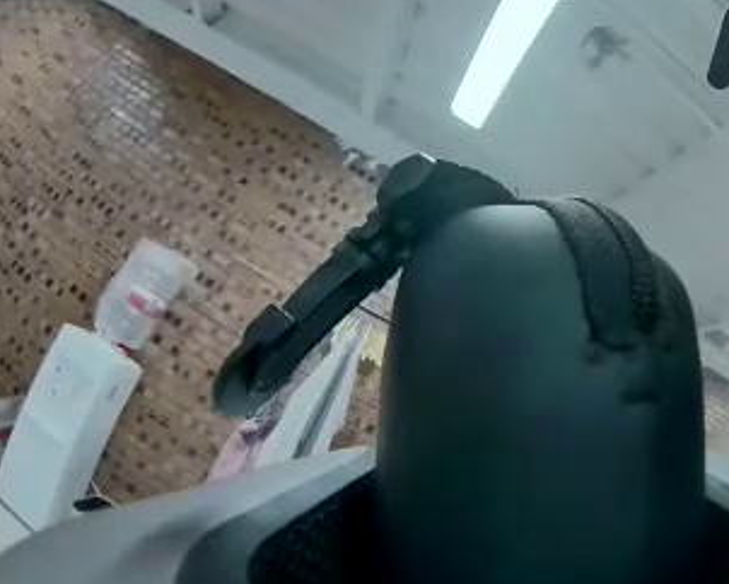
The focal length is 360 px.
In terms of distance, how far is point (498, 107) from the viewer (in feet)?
6.224

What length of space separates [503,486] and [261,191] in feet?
7.238

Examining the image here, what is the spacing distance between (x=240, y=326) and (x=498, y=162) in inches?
74.31

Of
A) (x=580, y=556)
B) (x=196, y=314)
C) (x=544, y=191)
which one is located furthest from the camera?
(x=544, y=191)

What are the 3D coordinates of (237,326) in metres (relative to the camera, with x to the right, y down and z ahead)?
(-0.638, 0.175, 1.921)

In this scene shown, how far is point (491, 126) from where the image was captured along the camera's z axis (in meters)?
2.058

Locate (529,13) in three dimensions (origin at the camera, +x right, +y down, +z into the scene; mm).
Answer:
(505, -998, 978)

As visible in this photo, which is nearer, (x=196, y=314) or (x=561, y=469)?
(x=561, y=469)

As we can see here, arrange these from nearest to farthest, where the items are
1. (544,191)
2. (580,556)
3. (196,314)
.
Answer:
(580,556) < (196,314) < (544,191)

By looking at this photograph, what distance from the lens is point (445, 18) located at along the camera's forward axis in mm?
1598

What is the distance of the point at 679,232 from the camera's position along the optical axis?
1.773 metres

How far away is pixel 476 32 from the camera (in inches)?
61.68

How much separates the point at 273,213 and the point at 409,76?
1168mm

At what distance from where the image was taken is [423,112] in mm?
2280

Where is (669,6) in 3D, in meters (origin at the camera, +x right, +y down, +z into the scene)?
(1.141, -1.213, 0.862)

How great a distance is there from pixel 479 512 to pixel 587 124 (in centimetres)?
217.4

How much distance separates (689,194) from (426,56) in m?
1.805

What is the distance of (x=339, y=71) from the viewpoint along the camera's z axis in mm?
2396

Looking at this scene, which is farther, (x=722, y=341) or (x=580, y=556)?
(x=722, y=341)

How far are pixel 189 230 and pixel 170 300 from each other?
0.376 m

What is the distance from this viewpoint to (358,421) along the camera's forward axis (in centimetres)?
184.0

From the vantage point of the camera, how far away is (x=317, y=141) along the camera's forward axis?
2.231 meters

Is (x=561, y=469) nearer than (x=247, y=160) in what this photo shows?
Yes
